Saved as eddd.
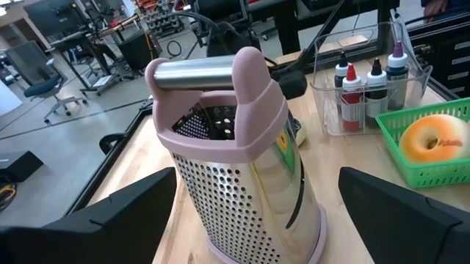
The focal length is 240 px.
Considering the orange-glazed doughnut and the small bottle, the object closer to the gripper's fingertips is the orange-glazed doughnut.
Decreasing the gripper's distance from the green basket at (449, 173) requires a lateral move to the right.
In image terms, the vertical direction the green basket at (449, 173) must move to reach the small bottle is up.
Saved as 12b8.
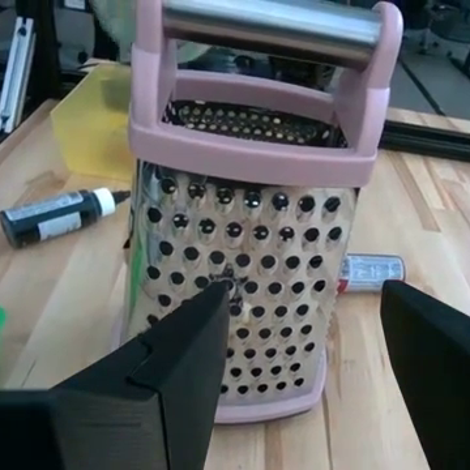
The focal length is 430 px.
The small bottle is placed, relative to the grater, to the left in this shot.
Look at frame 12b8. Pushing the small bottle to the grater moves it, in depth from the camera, closer
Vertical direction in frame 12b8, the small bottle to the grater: up.
